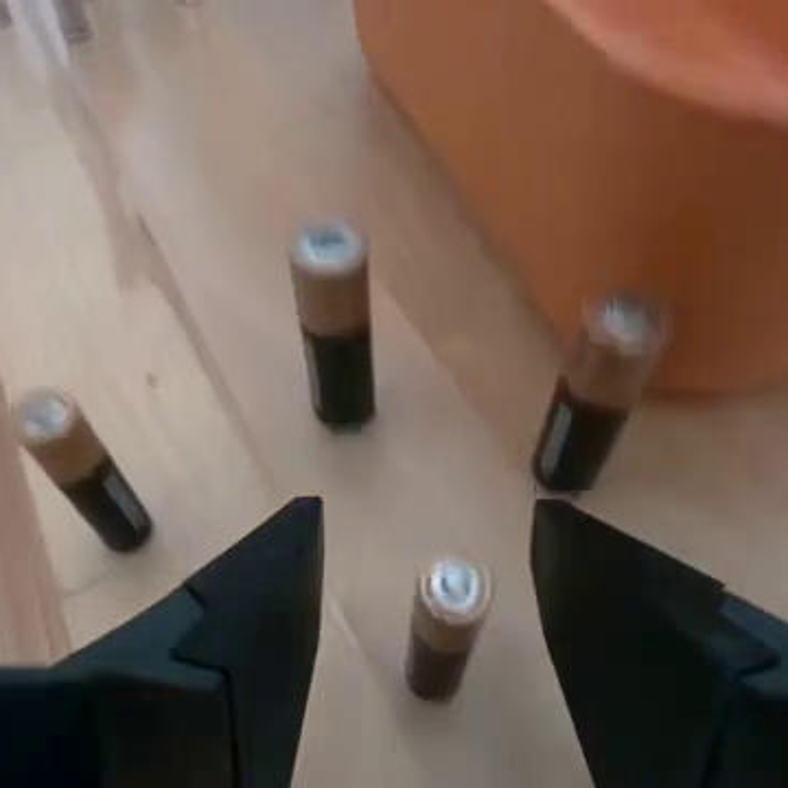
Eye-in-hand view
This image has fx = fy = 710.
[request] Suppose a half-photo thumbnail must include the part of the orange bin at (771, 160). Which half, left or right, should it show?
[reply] right
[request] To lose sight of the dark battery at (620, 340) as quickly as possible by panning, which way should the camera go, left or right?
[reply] left
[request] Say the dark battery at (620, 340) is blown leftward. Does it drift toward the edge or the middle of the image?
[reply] the middle
